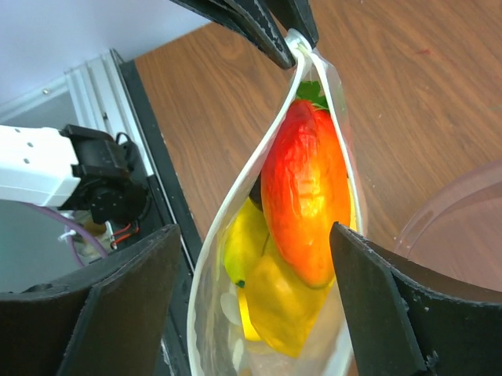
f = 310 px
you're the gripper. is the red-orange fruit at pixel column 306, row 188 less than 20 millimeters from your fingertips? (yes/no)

No.

